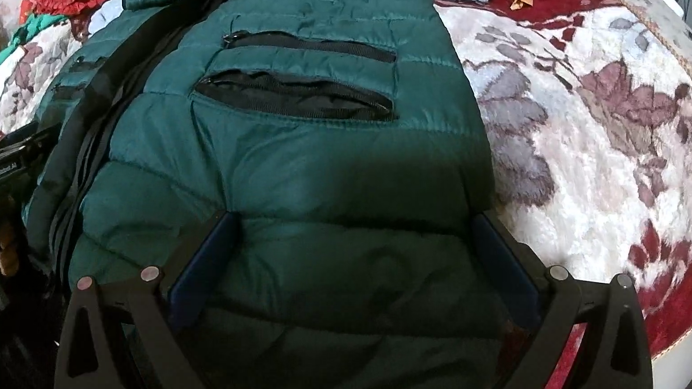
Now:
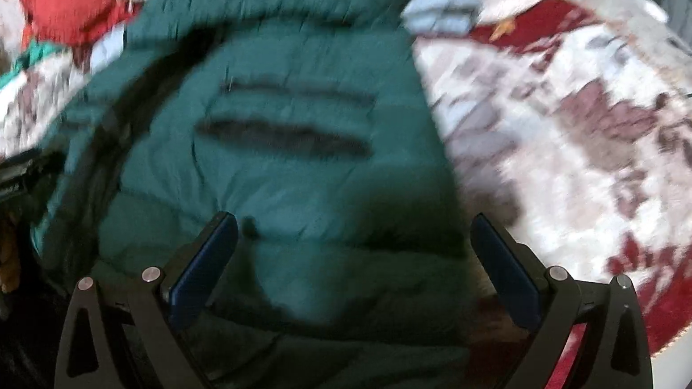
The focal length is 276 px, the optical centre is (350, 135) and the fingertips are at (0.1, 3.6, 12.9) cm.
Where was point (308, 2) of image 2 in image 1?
out of view
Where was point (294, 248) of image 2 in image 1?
[309, 229]
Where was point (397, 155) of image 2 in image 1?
[425, 117]
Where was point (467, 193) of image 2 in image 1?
[496, 164]
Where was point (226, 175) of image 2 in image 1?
[229, 142]
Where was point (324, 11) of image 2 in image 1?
out of view
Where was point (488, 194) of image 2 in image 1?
[518, 168]
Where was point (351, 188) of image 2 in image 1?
[374, 156]
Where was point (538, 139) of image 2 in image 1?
[564, 114]
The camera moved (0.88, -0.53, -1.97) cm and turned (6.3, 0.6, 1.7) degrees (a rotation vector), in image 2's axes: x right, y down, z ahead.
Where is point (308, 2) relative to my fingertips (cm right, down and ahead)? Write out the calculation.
Match in image 1: out of view, so can't triangulate
Depth ~ 28.0 cm
Right of the camera ~ -4.7 cm
Down from the camera ~ -14.7 cm
From the fingertips = (right, down, depth) - fingertips = (-4.7, -14.7, 28.0) - (0.1, 3.6, 12.9) = (-4.8, -18.3, 15.1) cm
Is that point where the fingertips would close? no
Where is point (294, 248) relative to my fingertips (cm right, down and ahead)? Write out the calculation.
Match in image 1: (309, 229)
Lens distortion: too large to triangulate
Depth ~ 11.5 cm
Right of the camera ~ -2.5 cm
Down from the camera ~ 5.1 cm
From the fingertips = (right, down, depth) - fingertips = (-2.5, 5.1, 11.5) - (0.1, 3.6, 12.9) = (-2.6, 1.5, -1.4) cm
Is that point where the fingertips would close? maybe
